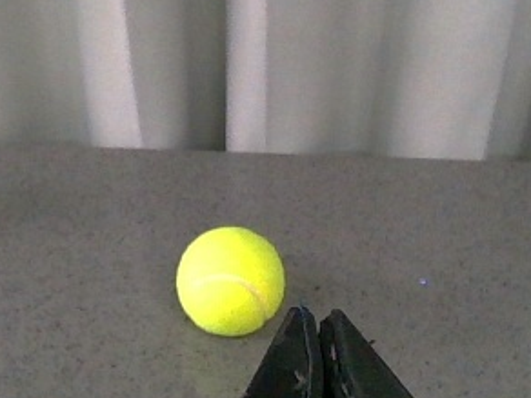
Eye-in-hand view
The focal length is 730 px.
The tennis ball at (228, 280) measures 67 mm across.
